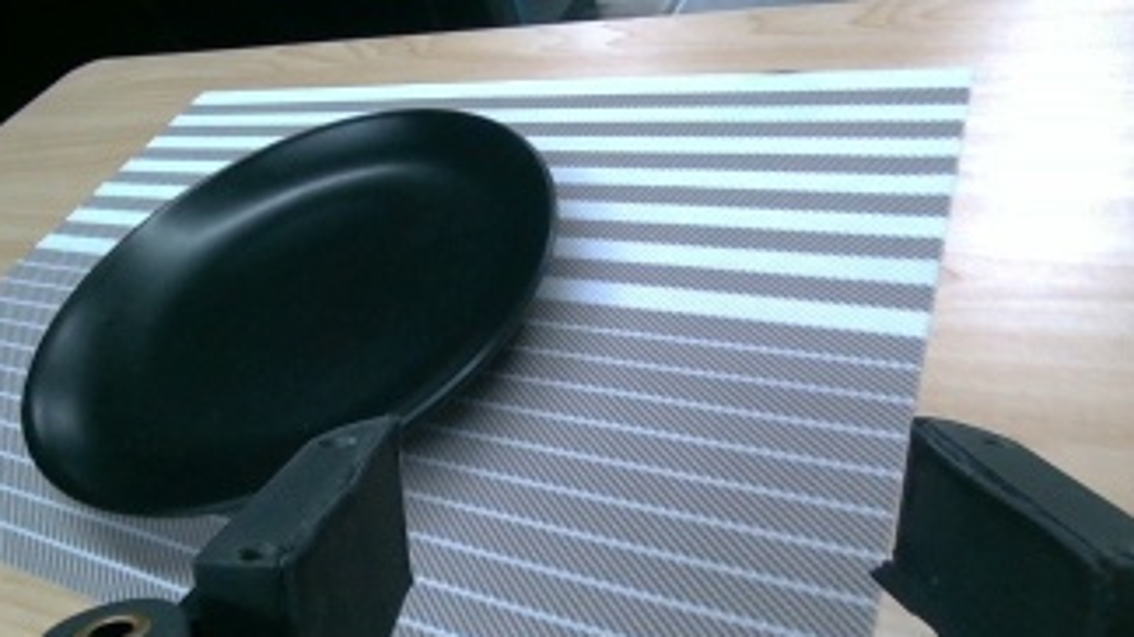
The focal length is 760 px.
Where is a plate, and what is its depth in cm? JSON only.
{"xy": [309, 295], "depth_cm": 31.3}
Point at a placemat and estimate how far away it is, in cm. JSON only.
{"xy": [656, 470], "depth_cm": 22.4}
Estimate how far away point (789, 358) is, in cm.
23.7
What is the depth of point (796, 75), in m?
0.33
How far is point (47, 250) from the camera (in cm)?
40.3
